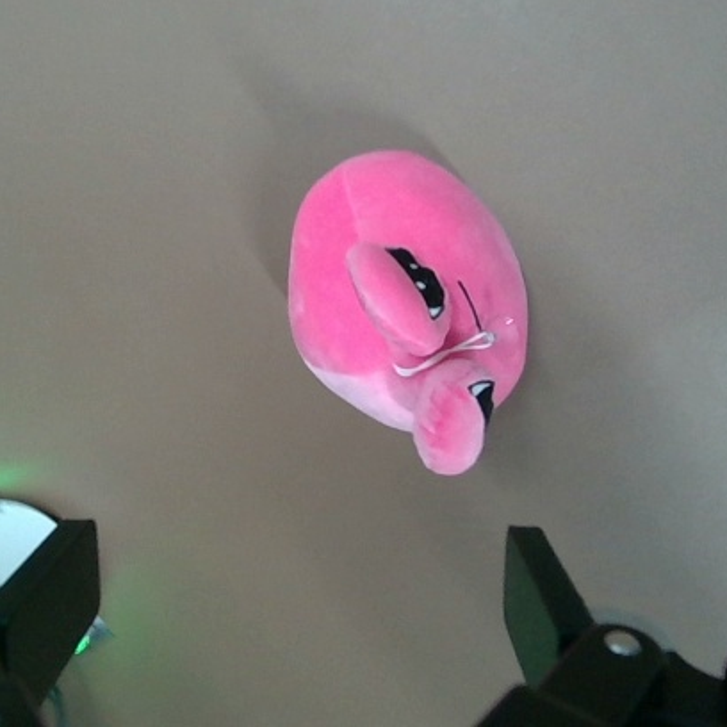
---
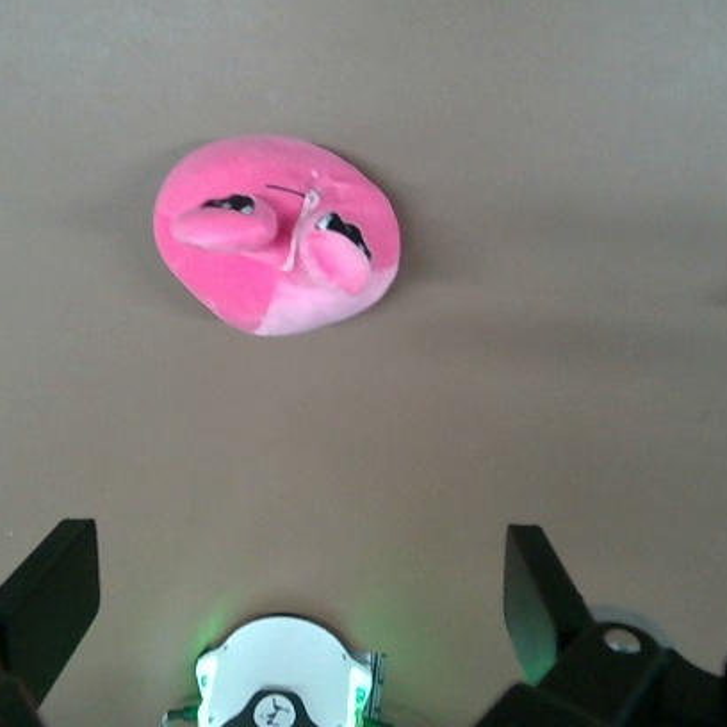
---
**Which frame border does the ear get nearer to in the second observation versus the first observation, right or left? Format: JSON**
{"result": "left"}

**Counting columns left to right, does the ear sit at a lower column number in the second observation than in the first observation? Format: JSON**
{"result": "yes"}

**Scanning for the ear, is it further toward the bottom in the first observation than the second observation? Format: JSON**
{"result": "yes"}

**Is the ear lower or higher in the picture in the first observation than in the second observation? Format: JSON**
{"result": "lower"}

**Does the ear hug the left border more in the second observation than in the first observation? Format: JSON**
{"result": "yes"}

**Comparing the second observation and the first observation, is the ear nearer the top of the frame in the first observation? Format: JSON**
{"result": "no"}

